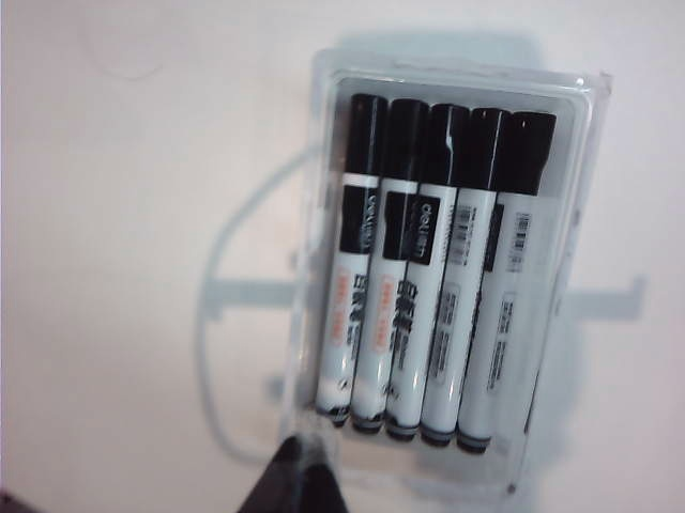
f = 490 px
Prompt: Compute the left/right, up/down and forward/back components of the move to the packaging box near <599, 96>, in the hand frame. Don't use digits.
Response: Eleven centimetres to the right, three centimetres up, fourteen centimetres forward

